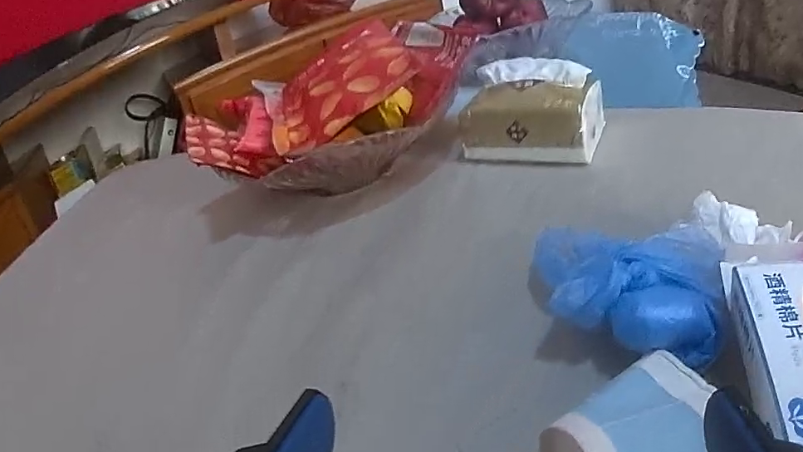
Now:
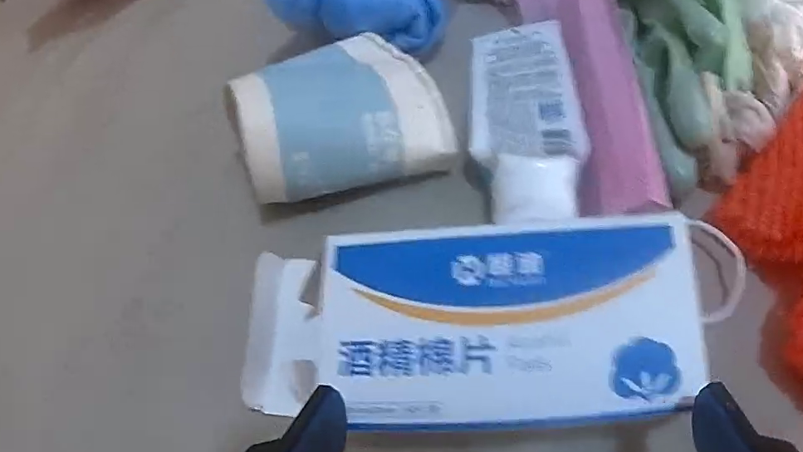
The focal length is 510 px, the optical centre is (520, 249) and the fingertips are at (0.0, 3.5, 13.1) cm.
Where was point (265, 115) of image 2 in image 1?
out of view
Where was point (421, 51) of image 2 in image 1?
[707, 365]
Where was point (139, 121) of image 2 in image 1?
[395, 394]
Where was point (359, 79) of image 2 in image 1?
[685, 423]
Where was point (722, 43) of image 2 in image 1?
out of view
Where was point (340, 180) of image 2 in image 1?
out of view
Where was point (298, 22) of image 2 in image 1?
[579, 325]
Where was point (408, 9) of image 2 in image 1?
[702, 330]
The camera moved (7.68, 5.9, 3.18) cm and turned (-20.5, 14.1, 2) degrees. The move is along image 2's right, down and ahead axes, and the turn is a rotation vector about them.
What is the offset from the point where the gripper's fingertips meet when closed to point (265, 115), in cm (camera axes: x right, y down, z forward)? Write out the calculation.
Same point in image 1: out of view, so can't triangulate
Estimated depth ≈ 15.2 cm
Right of the camera ≈ -8.6 cm
Down from the camera ≈ -4.5 cm
From the fingertips = (right, down, depth) - fingertips = (-8.6, -4.5, 15.2) - (0.0, 3.5, 13.1) = (-8.6, -8.0, 2.1) cm
Between the fingers? no
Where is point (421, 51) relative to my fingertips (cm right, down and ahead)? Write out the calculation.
Same point in image 1: (707, 365)
Lens distortion: too large to triangulate
Estimated depth ≈ 22.0 cm
Right of the camera ≈ -4.6 cm
Down from the camera ≈ -9.1 cm
From the fingertips = (right, down, depth) - fingertips = (-4.6, -9.1, 22.0) - (0.0, 3.5, 13.1) = (-4.6, -12.6, 8.9) cm
Between the fingers? no
